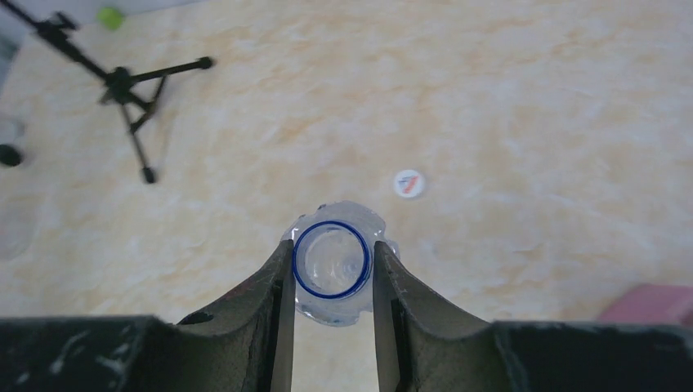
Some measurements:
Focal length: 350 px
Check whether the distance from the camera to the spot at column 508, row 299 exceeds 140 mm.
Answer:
Yes.
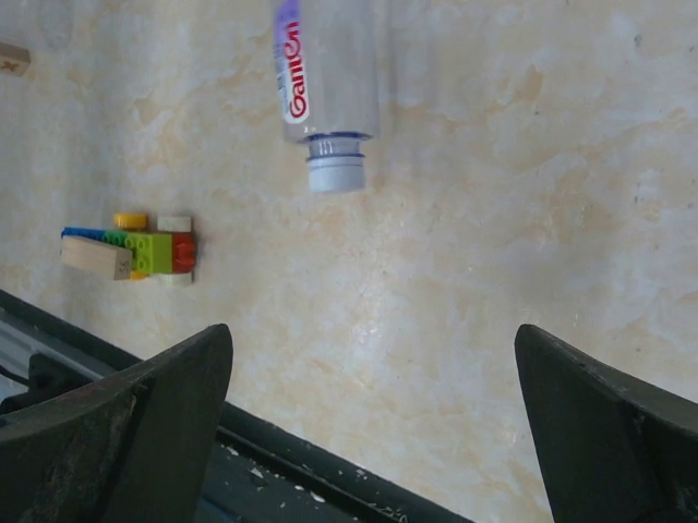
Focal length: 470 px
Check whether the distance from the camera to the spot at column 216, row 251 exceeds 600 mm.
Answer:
No.
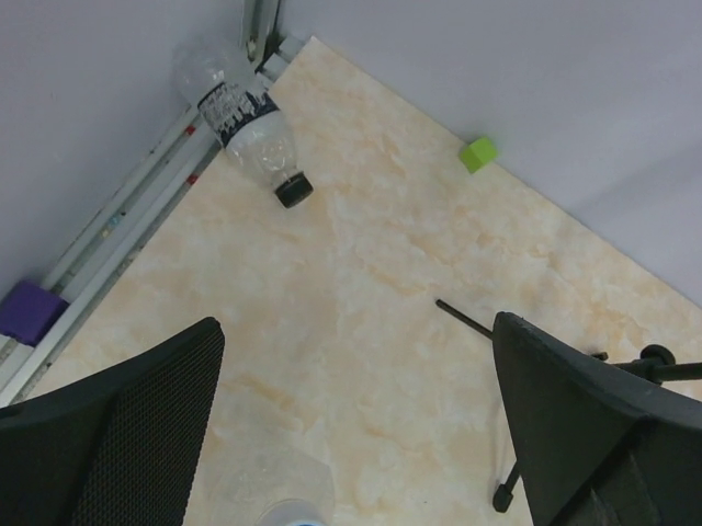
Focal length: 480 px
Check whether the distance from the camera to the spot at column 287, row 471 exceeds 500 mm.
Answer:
No.
